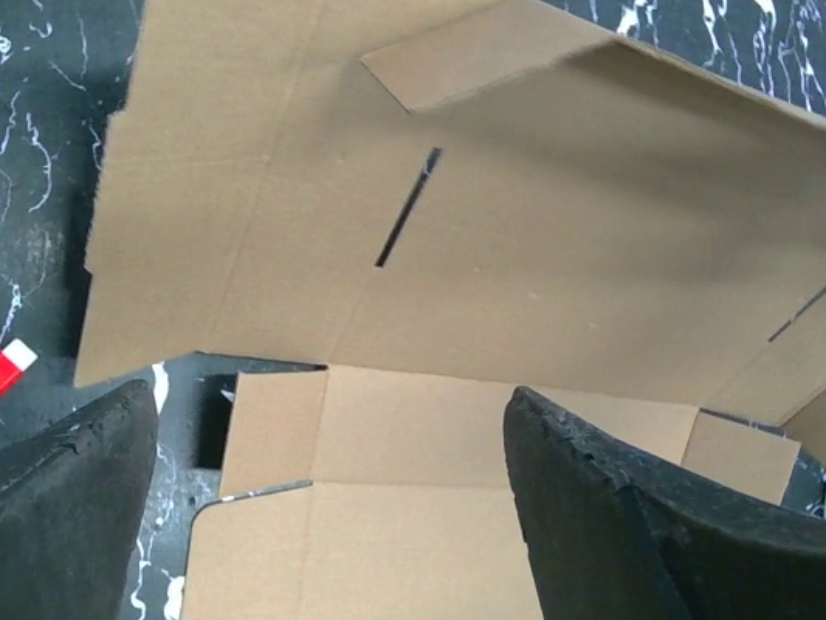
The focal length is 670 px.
The gap between the jaw tips and the red-and-white marker pen at <10, 361> is about 0.171 m.
The remaining forward travel before the fingers are even with the cardboard at <443, 196> is 0.125 m.
